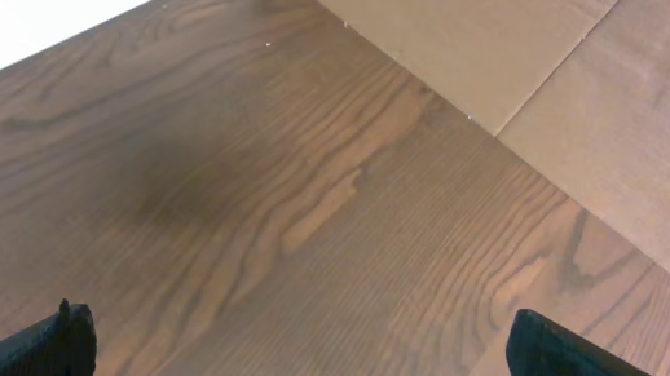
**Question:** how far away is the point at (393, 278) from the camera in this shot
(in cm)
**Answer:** 39.2 centimeters

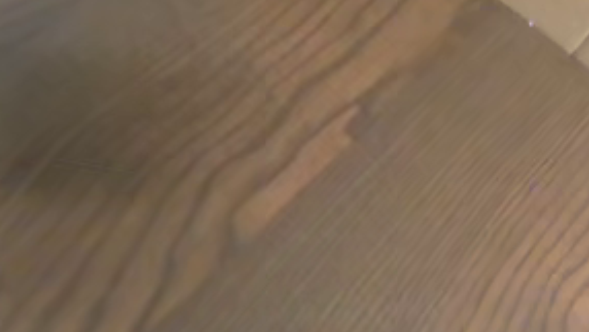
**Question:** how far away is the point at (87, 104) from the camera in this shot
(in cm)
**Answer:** 40.6 centimeters

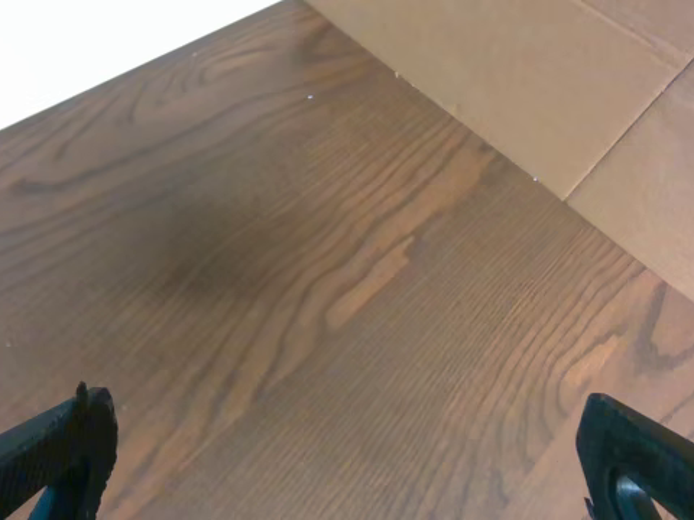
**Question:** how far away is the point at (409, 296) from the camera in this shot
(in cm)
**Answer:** 40.9 centimeters

